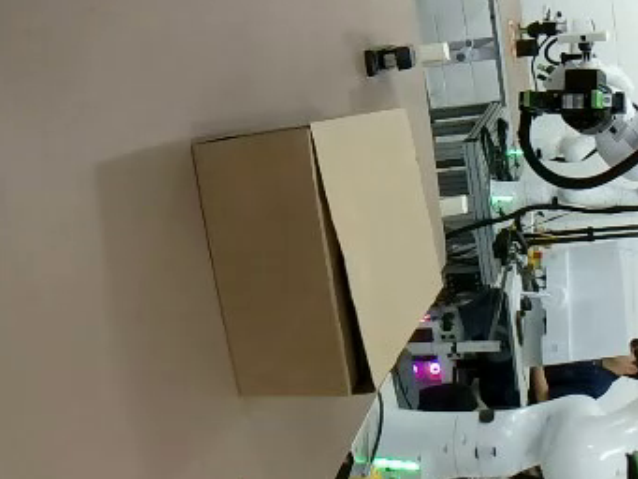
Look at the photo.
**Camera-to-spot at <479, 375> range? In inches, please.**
117.5 inches.

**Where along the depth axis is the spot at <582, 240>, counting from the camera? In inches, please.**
109.7 inches.

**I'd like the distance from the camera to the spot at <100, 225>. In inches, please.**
13.8 inches.

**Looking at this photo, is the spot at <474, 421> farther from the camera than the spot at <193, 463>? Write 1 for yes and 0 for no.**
1

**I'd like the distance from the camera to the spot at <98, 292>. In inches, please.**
13.6 inches.

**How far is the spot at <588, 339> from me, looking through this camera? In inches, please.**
100.8 inches.

